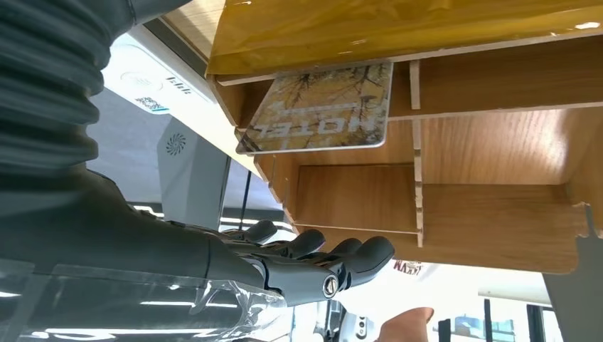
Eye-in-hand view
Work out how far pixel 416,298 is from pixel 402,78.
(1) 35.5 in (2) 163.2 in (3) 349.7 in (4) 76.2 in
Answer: 1
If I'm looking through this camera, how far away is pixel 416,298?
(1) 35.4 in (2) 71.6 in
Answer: 1
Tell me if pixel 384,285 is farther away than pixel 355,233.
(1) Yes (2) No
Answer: 1
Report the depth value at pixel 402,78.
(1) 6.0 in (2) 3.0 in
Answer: 1
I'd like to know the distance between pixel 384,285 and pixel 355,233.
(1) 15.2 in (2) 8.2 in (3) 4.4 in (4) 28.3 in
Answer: 4
